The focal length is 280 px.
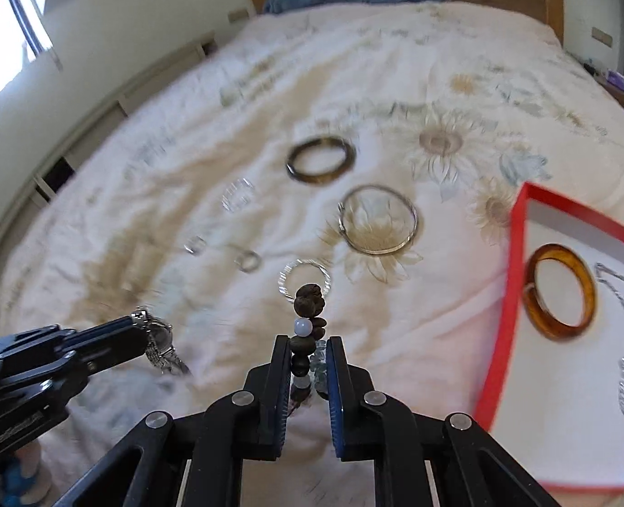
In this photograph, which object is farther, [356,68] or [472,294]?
[356,68]

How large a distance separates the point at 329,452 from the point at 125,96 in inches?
71.66

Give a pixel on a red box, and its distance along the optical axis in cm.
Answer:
(512, 280), 14.8 cm

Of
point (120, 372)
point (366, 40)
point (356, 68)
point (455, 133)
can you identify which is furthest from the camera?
point (366, 40)

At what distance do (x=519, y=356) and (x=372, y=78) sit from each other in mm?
460

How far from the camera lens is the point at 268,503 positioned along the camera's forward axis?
0.409ft

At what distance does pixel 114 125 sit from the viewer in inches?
46.62

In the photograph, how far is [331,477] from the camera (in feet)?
0.429

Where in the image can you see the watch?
(161, 342)

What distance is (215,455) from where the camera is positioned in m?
0.051

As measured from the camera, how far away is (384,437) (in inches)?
2.36

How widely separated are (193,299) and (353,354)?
0.147 m

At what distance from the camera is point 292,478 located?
13.5cm

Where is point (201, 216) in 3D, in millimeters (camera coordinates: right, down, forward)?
(-125, -44, 301)

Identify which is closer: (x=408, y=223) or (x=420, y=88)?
(x=408, y=223)

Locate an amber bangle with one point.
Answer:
(559,299)

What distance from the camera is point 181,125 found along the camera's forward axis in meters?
0.451

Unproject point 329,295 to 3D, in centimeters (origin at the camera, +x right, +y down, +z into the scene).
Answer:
(1.3, 3.1, 20.7)

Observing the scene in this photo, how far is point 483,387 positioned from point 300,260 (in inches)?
6.61

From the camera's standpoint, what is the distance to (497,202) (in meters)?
0.209
